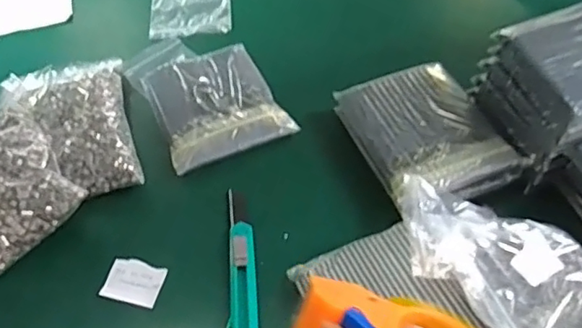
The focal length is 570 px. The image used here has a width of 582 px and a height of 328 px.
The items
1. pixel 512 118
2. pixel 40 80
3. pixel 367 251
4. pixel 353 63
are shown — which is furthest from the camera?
pixel 353 63

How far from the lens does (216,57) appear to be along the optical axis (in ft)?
2.585

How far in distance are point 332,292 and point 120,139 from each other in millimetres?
380

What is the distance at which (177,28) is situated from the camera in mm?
858

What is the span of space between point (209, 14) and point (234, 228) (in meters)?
0.400

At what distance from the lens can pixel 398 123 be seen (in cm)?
65.8

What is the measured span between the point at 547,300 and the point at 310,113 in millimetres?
361

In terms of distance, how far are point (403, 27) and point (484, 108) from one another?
463mm

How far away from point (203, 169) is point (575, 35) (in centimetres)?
43.4

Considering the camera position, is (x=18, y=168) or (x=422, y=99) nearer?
(x=18, y=168)

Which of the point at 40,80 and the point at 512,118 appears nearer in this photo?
the point at 512,118

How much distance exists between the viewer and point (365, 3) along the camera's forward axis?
1.128 metres

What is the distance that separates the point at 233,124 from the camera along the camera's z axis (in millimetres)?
699

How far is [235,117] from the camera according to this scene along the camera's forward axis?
71.0 centimetres

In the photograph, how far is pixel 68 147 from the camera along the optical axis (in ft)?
2.182

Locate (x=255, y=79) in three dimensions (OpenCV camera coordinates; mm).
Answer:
(-47, -112, 756)

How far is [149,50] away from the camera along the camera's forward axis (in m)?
0.819

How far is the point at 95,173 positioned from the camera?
65.0 cm

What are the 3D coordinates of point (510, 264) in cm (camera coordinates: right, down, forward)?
(18.9, 8.7, 49.5)

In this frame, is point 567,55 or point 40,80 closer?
point 567,55

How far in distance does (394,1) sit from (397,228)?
694 millimetres

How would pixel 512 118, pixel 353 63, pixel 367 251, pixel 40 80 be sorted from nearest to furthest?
pixel 367 251 < pixel 512 118 < pixel 40 80 < pixel 353 63

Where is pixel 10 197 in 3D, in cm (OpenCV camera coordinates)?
(-29.3, 3.5, 60.1)
